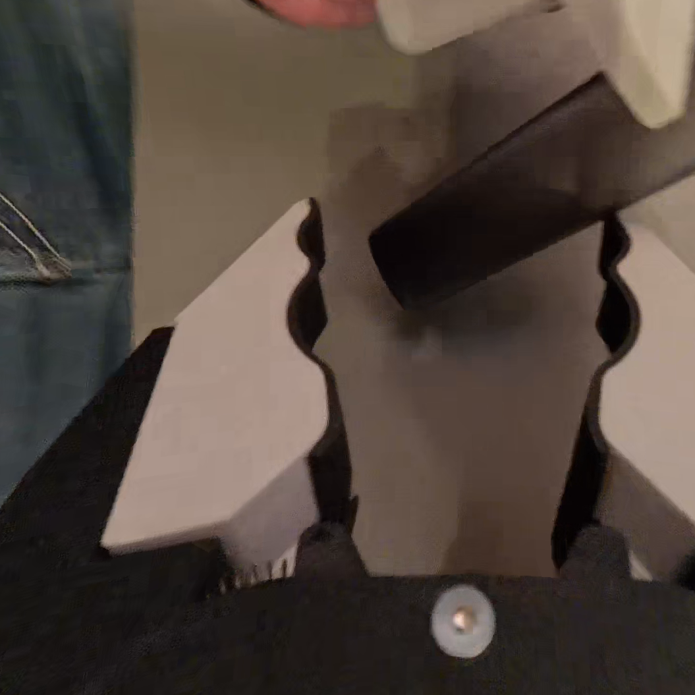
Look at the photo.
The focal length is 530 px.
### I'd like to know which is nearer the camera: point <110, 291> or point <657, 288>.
point <657, 288>

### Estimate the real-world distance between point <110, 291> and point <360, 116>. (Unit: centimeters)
14.8 centimeters

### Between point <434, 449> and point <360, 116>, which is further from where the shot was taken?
point <360, 116>

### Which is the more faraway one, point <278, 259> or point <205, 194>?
point <205, 194>

